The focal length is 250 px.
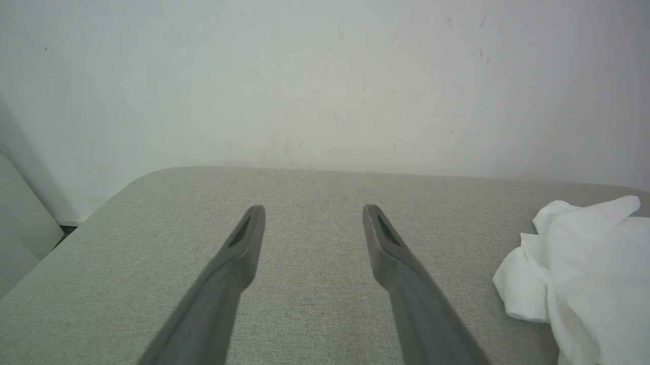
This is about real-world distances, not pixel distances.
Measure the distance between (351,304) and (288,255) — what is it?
9.0 cm

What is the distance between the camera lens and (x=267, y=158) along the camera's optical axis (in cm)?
64.4

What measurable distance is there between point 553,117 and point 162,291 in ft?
2.594

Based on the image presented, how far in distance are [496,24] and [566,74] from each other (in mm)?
200

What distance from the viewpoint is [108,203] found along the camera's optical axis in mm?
410

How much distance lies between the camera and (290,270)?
27.3 cm

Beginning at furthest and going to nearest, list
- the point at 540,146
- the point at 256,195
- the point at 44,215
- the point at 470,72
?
the point at 44,215
the point at 540,146
the point at 470,72
the point at 256,195

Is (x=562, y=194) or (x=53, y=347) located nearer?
(x=53, y=347)

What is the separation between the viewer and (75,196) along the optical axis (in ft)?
2.467

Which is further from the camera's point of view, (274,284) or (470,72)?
(470,72)

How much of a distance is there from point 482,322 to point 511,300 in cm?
3.3

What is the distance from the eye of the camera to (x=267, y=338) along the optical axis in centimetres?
21.8

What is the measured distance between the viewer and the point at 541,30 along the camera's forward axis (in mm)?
454

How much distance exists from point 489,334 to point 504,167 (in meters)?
0.534

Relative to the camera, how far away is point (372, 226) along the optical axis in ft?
0.286

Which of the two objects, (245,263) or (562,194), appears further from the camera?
(562,194)

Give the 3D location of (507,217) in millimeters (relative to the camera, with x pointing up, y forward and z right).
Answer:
(-58, 360, 269)

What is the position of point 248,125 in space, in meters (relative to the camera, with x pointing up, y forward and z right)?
(0.124, 0.594, -0.179)

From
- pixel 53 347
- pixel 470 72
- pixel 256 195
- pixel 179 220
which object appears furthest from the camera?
pixel 470 72

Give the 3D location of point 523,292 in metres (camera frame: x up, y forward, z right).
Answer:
(-0.104, 0.218, 0.181)

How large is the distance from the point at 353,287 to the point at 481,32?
51.9 centimetres

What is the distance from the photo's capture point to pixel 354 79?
20.67 inches

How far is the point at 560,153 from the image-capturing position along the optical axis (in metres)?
0.595
